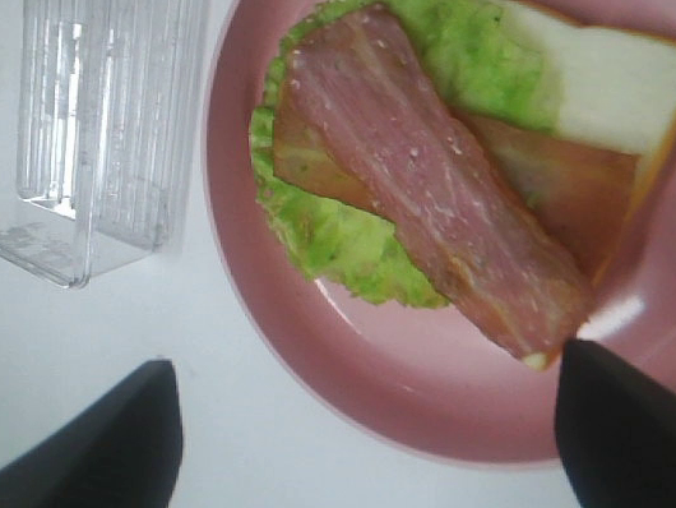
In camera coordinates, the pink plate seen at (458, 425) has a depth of 0.233 m.
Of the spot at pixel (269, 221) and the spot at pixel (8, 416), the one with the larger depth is the spot at pixel (8, 416).
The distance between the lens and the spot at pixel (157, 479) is 0.110 m.
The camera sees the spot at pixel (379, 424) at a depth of 0.239 m.
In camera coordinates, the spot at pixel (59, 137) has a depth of 0.353 m.
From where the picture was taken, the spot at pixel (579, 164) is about 0.182 m away.
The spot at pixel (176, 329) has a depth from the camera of 0.330 m.
